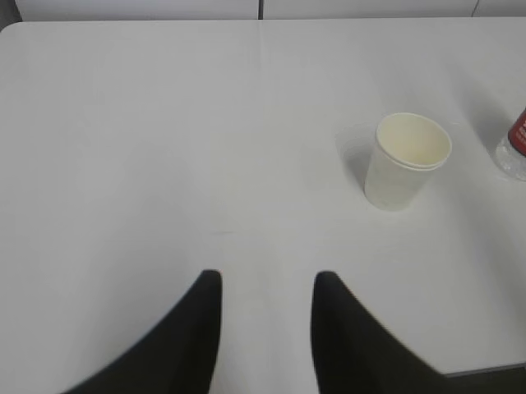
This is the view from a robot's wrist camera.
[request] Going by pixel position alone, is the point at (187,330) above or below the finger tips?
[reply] below
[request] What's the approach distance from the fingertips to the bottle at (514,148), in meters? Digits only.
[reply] 0.334
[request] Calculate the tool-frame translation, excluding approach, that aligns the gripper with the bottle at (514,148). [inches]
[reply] 10.7 to the right, 2.1 down
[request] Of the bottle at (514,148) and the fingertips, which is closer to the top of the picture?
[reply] the bottle at (514,148)
